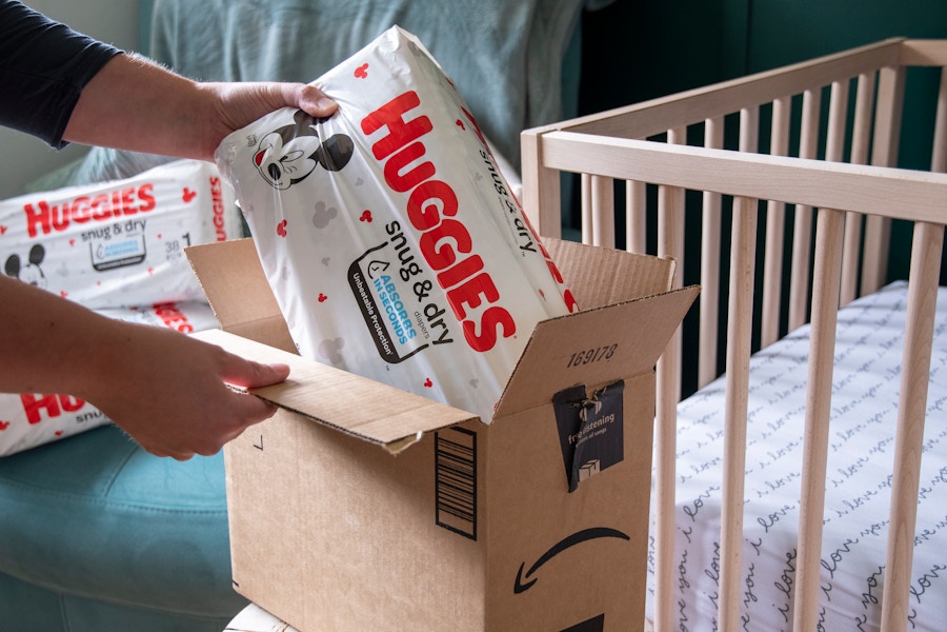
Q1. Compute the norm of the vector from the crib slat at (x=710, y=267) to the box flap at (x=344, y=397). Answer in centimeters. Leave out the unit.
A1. 75.7

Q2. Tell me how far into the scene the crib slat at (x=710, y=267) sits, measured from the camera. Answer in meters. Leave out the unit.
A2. 1.866

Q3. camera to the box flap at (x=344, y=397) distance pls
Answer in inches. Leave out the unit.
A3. 49.0

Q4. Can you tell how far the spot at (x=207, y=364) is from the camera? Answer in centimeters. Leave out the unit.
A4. 124.6

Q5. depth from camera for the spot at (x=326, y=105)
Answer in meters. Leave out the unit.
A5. 1.433

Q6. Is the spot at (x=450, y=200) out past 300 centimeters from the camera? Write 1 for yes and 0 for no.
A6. 0

